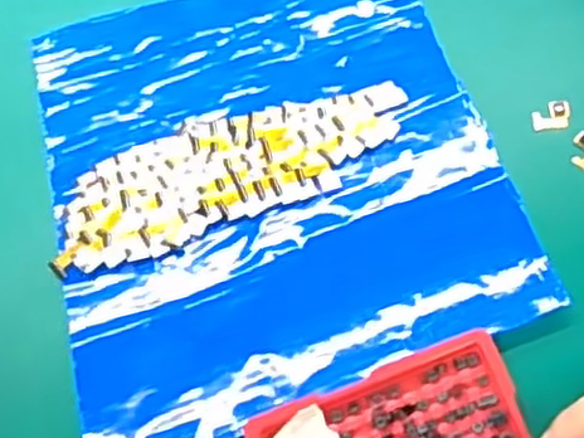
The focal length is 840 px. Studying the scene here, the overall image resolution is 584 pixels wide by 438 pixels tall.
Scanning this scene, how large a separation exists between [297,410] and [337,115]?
5.41 inches

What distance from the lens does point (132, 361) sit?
36.6cm

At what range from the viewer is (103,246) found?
38.7 cm

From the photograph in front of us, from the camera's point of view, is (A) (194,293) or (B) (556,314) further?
(A) (194,293)

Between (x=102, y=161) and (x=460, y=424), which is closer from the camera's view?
(x=460, y=424)

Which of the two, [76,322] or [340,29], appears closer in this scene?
[76,322]

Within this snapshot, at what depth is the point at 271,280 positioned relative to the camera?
1.228 feet

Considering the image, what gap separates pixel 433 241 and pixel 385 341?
0.051 metres

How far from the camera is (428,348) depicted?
34.5 cm

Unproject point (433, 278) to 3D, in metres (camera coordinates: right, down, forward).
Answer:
(0.061, 0.026, 0.361)

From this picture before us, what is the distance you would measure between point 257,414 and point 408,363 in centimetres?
6.1

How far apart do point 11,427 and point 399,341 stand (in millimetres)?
150

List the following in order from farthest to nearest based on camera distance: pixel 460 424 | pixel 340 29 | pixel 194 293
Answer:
1. pixel 340 29
2. pixel 194 293
3. pixel 460 424

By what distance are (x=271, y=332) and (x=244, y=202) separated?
0.061 m

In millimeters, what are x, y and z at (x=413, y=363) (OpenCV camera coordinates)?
(49, 57, 344)

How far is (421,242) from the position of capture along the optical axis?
0.372m

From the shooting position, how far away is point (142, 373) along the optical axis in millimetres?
363

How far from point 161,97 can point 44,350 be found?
0.417 ft

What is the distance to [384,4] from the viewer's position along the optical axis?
432 millimetres

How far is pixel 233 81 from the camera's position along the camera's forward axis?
0.423 meters

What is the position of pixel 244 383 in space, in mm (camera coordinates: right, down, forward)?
(-17, 63, 351)

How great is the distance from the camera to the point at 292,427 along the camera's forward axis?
33.8 centimetres

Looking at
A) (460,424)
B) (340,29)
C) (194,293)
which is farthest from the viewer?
(340,29)
